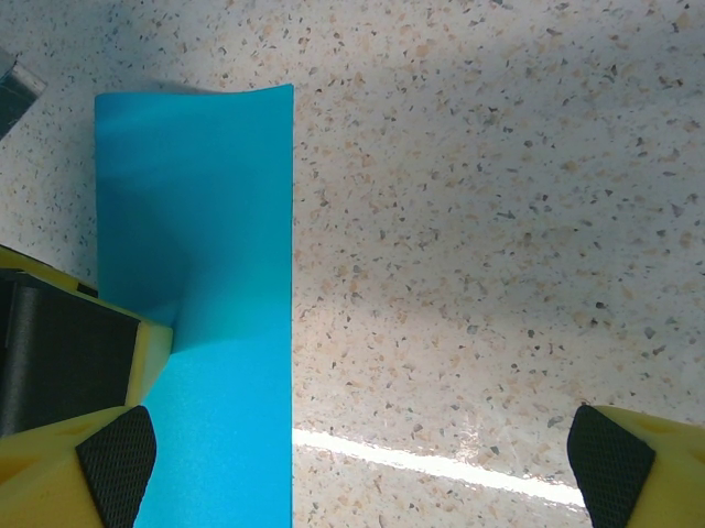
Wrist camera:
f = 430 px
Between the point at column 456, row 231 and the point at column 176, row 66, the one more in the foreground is the point at column 456, row 231.
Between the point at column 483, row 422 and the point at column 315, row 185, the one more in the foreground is the point at column 483, row 422.
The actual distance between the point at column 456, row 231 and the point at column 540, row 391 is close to 0.06 m.
